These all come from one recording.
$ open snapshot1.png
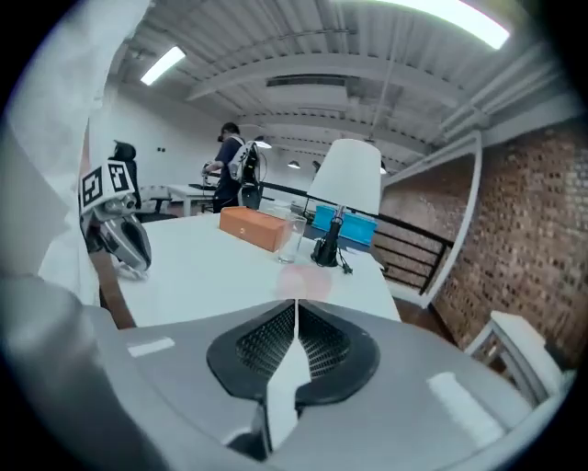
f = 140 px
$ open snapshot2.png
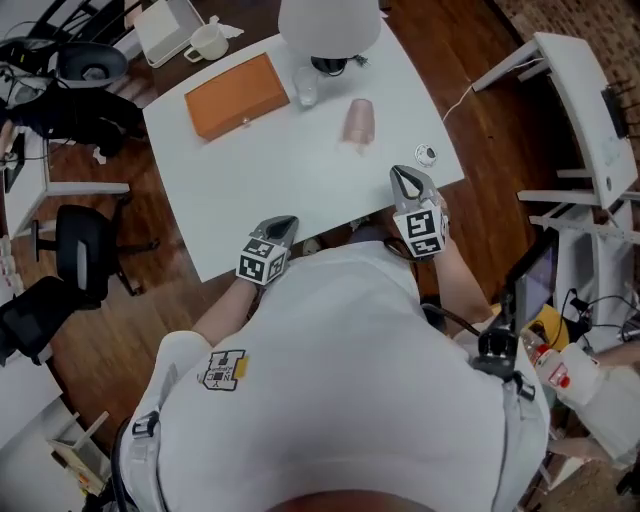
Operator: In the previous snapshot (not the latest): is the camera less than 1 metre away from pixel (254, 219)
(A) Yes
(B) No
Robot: A
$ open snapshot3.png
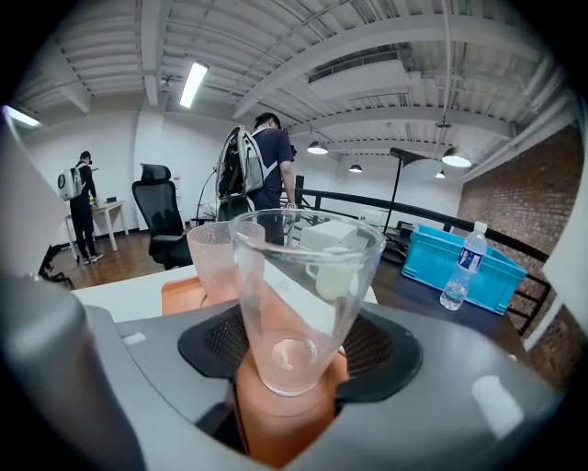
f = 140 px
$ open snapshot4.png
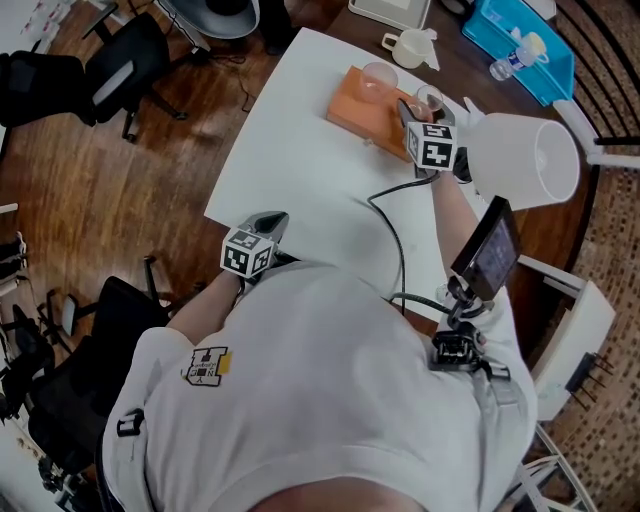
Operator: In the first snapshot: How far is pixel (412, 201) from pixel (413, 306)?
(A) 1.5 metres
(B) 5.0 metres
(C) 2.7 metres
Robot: C
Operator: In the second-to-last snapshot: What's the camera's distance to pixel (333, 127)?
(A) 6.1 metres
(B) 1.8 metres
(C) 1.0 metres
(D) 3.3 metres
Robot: D
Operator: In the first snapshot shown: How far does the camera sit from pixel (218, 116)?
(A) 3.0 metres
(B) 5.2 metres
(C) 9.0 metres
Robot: A
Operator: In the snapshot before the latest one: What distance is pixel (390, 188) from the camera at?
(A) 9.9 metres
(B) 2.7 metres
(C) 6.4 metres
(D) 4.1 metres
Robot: D
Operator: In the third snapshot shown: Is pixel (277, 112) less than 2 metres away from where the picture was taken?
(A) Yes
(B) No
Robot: B
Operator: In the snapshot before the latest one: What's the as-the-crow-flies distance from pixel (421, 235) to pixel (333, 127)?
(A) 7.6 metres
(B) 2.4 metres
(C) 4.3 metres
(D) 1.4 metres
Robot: C
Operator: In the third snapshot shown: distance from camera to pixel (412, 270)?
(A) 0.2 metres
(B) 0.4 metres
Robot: B
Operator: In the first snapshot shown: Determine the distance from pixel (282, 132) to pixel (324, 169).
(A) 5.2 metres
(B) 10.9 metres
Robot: A
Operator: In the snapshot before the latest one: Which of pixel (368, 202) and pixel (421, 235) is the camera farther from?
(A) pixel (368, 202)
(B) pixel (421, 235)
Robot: A
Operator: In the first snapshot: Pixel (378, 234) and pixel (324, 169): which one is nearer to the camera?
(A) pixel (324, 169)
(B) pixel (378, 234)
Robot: A
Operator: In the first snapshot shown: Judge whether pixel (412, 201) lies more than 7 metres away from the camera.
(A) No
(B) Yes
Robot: A
